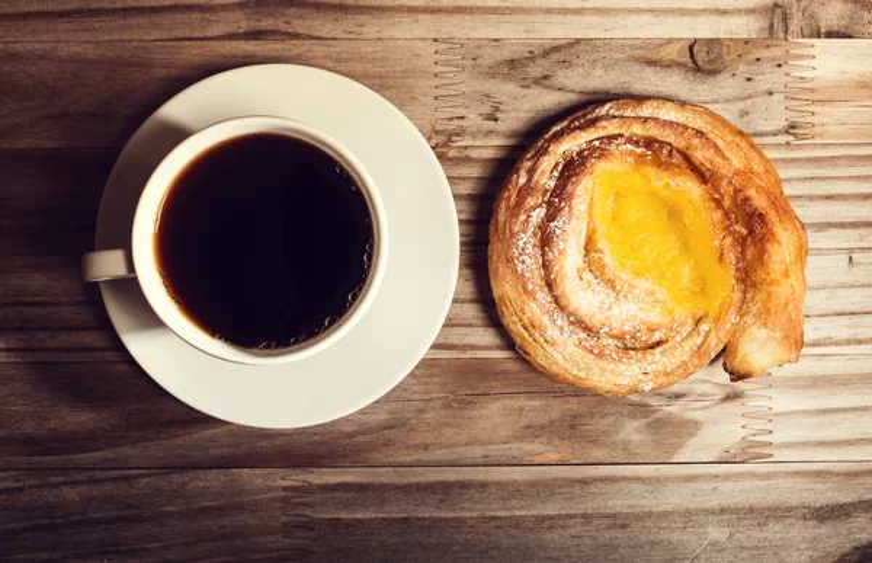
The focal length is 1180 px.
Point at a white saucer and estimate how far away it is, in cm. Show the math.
Pixel: (400, 285)
Edge pixels: (284, 425), (316, 70)
Size in the image = sqrt((316 - 284)^2 + (425 - 70)^2) = 356 px
True size ≈ 14.3 cm
Distance from the camera = focal length * true size / size in the image = 1180 * 14.3 / 356 = 47.4 cm
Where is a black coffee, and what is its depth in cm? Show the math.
Pixel: (263, 242)
Edge pixels: (156, 245), (371, 236)
Size in the image = sqrt((371 - 156)^2 + (245 - 236)^2) = 215 px
True size ≈ 8.2 cm
Distance from the camera = focal length * true size / size in the image = 1180 * 8.2 / 215 = 45.0 cm
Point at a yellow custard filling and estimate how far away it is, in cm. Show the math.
Pixel: (660, 233)
Edge pixels: (600, 165), (721, 306)
Size in the image = sqrt((721 - 600)^2 + (306 - 165)^2) = 186 px
True size ≈ 7.7 cm
Distance from the camera = focal length * true size / size in the image = 1180 * 7.7 / 186 = 48.8 cm
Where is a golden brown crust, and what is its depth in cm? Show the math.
Pixel: (616, 306)
Edge pixels: (491, 242), (802, 265)
Size in the image = sqrt((802 - 491)^2 + (265 - 242)^2) = 312 px
True size ≈ 12.9 cm
Distance from the camera = focal length * true size / size in the image = 1180 * 12.9 / 312 = 48.8 cm
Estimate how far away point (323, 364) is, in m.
0.476
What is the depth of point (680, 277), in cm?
48.8
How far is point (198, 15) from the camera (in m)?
0.511
